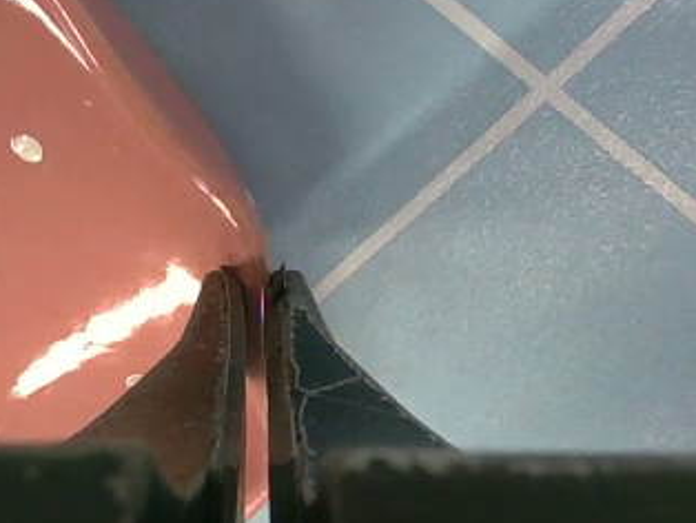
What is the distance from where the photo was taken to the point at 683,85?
0.435 feet

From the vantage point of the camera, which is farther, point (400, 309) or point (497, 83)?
point (400, 309)

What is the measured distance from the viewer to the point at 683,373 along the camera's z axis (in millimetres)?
166

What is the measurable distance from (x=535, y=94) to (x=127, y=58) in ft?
0.212

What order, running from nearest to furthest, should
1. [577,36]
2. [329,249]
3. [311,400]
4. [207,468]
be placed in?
1. [207,468]
2. [311,400]
3. [577,36]
4. [329,249]

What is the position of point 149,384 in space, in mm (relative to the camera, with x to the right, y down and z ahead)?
(-22, 13, 94)

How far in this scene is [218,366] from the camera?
99mm

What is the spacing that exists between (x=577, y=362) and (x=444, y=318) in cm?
2.6

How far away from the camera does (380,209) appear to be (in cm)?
15.5

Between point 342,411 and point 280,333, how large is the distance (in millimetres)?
26

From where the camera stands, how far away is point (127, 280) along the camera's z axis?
0.516 ft

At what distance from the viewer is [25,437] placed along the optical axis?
19.2 cm

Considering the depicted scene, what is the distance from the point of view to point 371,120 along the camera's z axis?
14.5 cm

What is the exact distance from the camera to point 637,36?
0.424 feet

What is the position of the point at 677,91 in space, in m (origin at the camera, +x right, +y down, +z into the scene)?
(0.050, -0.026, 0.134)

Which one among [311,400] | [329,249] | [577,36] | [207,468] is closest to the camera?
[207,468]

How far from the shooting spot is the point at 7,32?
13.0 cm

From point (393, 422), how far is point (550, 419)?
101mm

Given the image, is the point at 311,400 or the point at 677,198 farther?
the point at 677,198

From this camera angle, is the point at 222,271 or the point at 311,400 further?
the point at 222,271

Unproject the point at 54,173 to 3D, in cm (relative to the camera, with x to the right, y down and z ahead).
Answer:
(-5.1, -1.5, 14.5)

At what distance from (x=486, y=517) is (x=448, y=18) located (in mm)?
109
